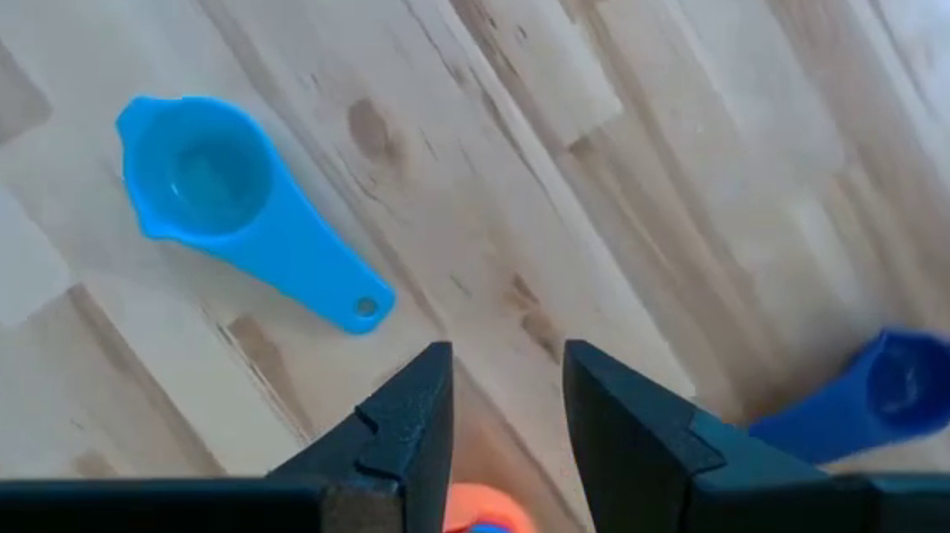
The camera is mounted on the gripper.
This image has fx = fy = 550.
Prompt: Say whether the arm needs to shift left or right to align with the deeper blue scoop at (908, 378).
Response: Right.

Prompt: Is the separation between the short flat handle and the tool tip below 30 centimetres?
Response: Yes.

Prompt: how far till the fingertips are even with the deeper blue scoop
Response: Approx. 14.1 centimetres.

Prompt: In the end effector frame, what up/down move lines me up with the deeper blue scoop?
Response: Down 9.2 centimetres.

